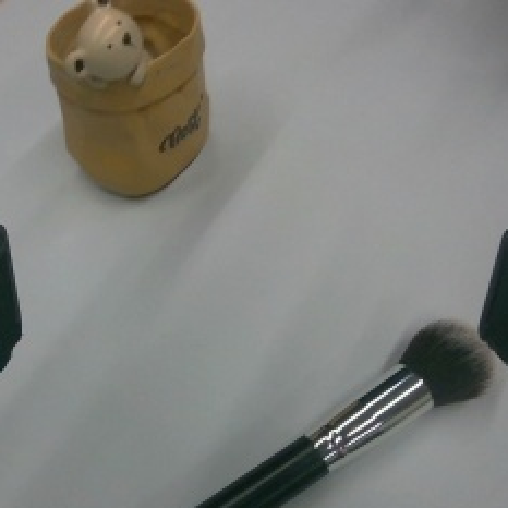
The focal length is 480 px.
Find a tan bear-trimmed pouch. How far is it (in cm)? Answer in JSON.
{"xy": [129, 99], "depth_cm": 21.5}
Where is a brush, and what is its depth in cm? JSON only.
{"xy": [365, 419], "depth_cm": 18.5}
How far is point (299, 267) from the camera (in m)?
0.24
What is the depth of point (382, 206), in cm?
25.8
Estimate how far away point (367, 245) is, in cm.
24.6
